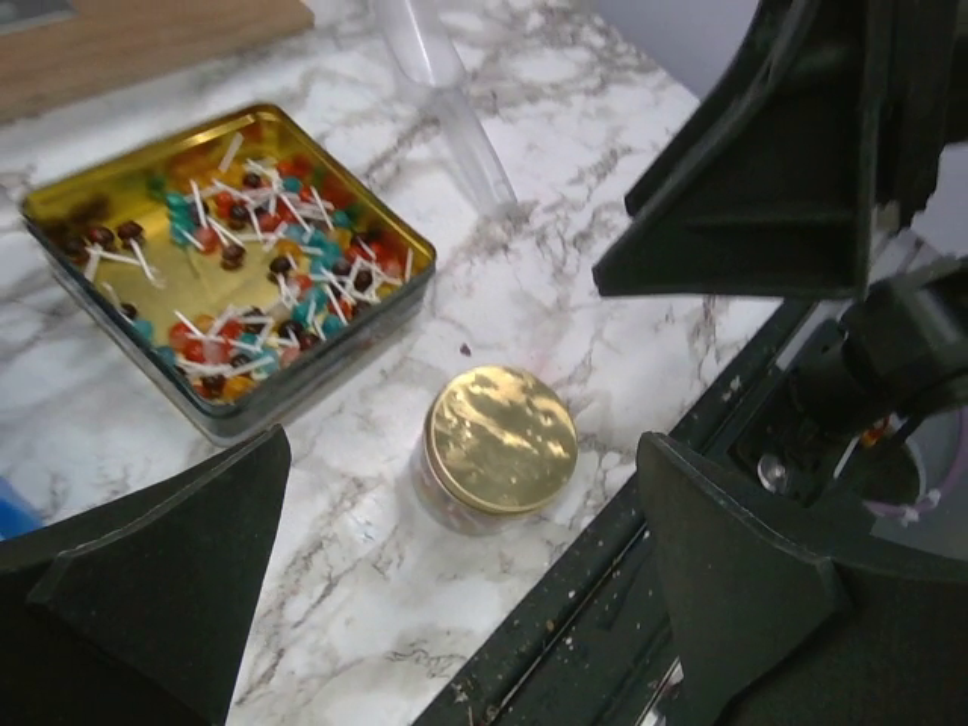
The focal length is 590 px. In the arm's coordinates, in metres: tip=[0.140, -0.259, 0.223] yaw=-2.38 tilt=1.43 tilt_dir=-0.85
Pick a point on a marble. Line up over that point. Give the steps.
Marble: pixel (378, 601)
Spot straight below the gripper: (369, 598)
Error right in the image ~ 0.005 m
Error up in the image ~ -0.001 m
Image right, in the arm's axes = (cos(yaw), sin(yaw)) = (cos(-2.38), sin(-2.38)) = (-0.724, -0.690)
Image up, in the arm's axes = (-sin(yaw), cos(yaw)) = (0.690, -0.724)
Move = error right * image right + error up * image up = 0.005 * (-0.724, -0.690) + (-0.001) * (0.690, -0.724) = (-0.004, -0.003) m
New position = tip + move = (0.140, -0.259) + (-0.004, -0.003) = (0.136, -0.262) m
Length of the move = sqrt((-0.004)**2 + (-0.003)**2) = 0.005 m
Lined up before the move (within 0.02 m)? 0.005 < 0.02, so yes
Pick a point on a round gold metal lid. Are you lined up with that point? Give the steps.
Round gold metal lid: pixel (502, 442)
Spot straight below the gripper: (369, 598)
Error right in the image ~ 0.054 m
Error up in the image ~ 0.068 m
Image right, in the arm's axes = (cos(yaw), sin(yaw)) = (cos(-2.38), sin(-2.38)) = (-0.724, -0.690)
Image up, in the arm's axes = (-sin(yaw), cos(yaw)) = (0.690, -0.724)
Move = error right * image right + error up * image up = 0.054 * (-0.724, -0.690) + 0.068 * (0.690, -0.724) = (0.008, -0.086) m
New position = tip + move = (0.140, -0.259) + (0.008, -0.086) = (0.148, -0.345) m
Length of the move = sqrt(0.008**2 + (-0.086)**2) = 0.086 m
Lined up (within 0.02 m)? 0.086 >= 0.02, so no
